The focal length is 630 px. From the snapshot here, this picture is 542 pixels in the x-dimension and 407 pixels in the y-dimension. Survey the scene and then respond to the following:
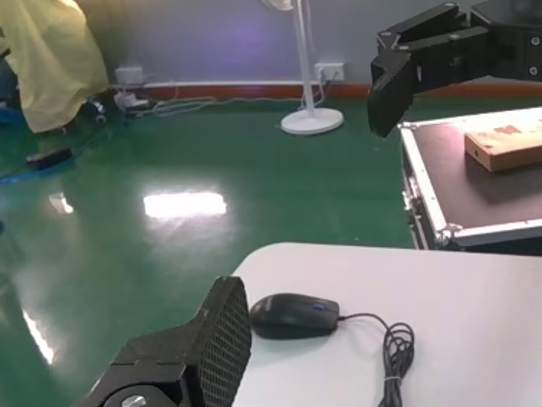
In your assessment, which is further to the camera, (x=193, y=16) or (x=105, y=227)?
(x=193, y=16)

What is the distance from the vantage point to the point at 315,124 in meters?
3.414

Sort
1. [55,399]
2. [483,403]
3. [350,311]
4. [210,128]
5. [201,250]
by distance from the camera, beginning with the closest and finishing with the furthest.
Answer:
[483,403] → [350,311] → [55,399] → [201,250] → [210,128]

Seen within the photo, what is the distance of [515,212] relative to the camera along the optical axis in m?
1.335

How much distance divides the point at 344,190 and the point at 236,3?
56.83 inches

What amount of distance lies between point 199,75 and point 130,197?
127.8 centimetres

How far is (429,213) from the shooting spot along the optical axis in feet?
4.648

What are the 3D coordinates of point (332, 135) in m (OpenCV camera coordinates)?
(0.339, -0.356, 3.385)

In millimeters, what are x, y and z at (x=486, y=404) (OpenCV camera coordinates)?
(203, 192, 557)

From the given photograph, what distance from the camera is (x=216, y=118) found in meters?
3.693

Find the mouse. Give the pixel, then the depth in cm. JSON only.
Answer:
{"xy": [294, 317], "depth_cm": 70.5}

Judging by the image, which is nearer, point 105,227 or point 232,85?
point 105,227

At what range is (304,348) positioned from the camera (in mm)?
688

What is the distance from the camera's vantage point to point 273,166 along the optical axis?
3078 millimetres

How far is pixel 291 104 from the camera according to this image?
12.521ft

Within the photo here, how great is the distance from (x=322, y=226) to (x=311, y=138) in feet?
3.081

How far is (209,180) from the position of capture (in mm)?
2996

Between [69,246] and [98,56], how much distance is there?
1.611m
